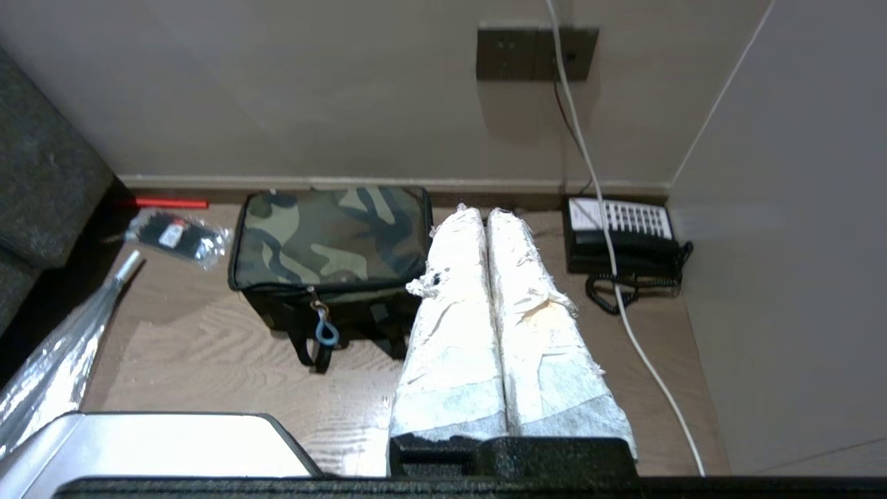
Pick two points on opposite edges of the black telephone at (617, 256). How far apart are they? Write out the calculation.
Actual size ≈ 23.2 cm
Opposite edges: (566, 256), (689, 256)
Size in the image = 689 − 566 = 123 px
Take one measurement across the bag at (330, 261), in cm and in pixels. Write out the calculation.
Actual size ≈ 29.8 cm
Opposite edges: (330, 190), (330, 356)
Size in the image = 356 − 190 = 166 px
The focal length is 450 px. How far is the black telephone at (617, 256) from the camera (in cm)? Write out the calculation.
Distance from the camera = focal length × actual size / size in the image = 450 × 23.2 / 123 = 84.9 cm
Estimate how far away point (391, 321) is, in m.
0.769
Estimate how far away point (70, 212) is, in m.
0.813
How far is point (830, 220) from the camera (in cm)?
50.7
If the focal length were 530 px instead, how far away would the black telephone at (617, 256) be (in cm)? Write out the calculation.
Distance from the camera = focal length × actual size / size in the image = 530 × 23.2 / 123 = 100.0 cm
